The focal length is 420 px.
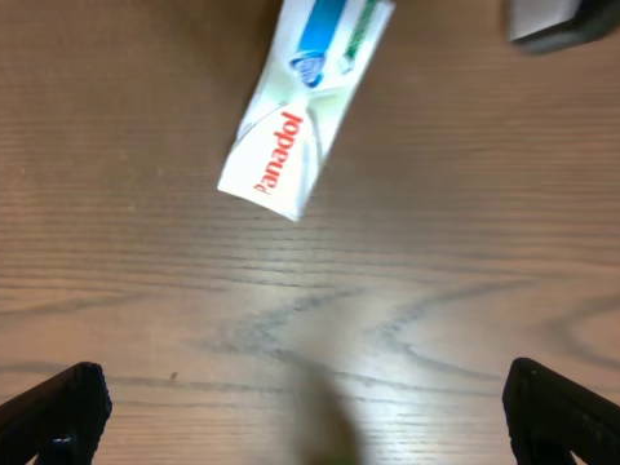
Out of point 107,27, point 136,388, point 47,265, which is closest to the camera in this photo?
point 107,27

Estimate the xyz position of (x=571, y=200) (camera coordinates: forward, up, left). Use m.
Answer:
(0.262, 0.020, -0.161)

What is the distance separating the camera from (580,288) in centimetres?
27.6

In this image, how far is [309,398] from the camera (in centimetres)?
29.8

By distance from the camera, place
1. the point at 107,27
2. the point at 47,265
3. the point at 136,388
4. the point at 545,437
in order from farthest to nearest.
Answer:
the point at 136,388 → the point at 47,265 → the point at 107,27 → the point at 545,437

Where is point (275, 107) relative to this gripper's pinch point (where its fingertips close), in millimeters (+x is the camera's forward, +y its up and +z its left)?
(122, 98, 14)

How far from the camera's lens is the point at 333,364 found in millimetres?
291

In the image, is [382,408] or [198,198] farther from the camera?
[382,408]

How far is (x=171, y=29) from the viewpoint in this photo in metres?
0.237

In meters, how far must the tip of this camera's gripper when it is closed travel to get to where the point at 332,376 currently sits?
0.210

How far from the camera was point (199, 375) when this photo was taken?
29.3 cm

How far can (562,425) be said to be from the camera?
7.6 cm

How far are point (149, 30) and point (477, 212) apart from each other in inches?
8.80

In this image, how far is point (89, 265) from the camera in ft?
0.896

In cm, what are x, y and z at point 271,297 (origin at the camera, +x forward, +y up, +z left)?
(27.8, -4.3, 2.6)

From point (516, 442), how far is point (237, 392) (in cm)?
23.7

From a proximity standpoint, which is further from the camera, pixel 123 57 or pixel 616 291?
pixel 616 291

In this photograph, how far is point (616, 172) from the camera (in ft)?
0.845

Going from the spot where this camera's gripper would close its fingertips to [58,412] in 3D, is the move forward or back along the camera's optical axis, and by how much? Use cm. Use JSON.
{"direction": "back", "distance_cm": 1.9}

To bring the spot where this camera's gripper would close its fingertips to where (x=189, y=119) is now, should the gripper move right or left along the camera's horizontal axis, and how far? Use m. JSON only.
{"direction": "left", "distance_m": 0.069}

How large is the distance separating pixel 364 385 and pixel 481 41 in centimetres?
23.0

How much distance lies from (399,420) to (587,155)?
21.3 centimetres

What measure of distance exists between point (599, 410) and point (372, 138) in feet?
0.662

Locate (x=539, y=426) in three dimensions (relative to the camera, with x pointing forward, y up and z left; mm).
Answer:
(83, -38, -45)

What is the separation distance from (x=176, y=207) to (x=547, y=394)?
22.9 centimetres

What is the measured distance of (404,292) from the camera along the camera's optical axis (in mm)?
277

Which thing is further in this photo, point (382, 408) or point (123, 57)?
point (382, 408)
